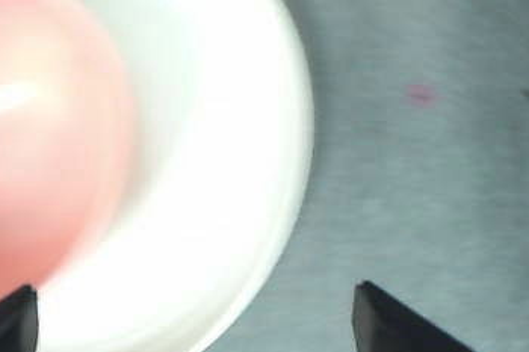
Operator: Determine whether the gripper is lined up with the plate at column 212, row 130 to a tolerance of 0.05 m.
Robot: Yes
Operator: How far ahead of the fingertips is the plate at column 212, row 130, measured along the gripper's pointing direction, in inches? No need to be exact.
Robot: The plate at column 212, row 130: 6 in.
